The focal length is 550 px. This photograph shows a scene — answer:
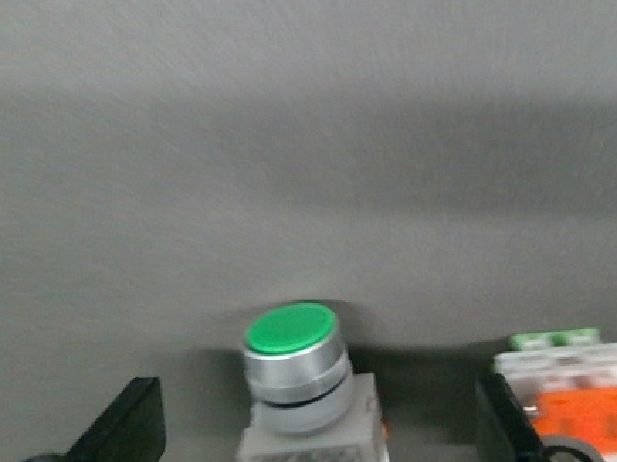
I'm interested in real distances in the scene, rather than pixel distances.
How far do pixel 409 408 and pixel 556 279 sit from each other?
0.06m

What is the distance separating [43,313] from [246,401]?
0.07 meters

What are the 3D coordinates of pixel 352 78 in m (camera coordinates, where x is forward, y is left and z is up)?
(0.136, -0.011, 0.038)

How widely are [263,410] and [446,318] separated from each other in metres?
0.06

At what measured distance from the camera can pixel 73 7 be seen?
13.9 cm

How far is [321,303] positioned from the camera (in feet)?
0.52

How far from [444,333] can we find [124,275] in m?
0.09

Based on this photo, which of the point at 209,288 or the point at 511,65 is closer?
the point at 511,65

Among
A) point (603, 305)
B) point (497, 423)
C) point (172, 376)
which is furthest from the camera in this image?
point (172, 376)

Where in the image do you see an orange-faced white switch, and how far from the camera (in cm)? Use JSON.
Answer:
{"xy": [589, 396], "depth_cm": 13.1}

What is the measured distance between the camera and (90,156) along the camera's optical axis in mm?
153

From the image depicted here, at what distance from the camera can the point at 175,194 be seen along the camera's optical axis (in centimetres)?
15.3

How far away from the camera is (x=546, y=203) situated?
0.461 feet

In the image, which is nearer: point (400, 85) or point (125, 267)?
point (400, 85)

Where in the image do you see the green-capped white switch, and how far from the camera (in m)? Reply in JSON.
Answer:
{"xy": [307, 413], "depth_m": 0.143}

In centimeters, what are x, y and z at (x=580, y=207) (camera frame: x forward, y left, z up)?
(14.0, -7.2, 0.6)

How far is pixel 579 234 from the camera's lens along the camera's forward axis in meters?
0.14

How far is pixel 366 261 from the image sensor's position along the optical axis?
0.15 meters

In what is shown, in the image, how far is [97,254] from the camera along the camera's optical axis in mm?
163
